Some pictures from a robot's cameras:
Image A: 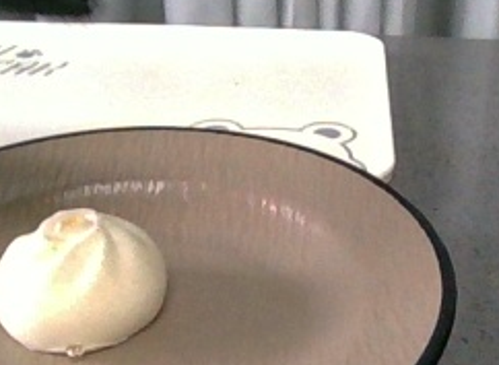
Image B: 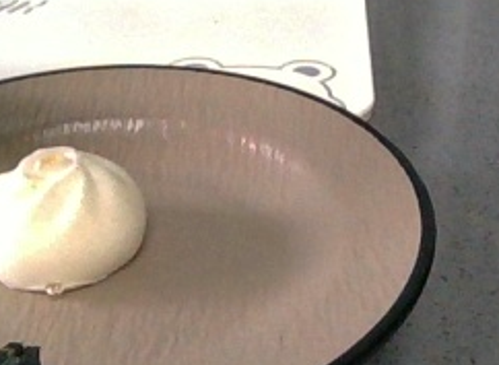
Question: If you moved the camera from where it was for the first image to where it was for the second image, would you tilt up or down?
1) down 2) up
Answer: 1

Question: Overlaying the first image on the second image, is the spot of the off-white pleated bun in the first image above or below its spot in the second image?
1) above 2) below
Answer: 2

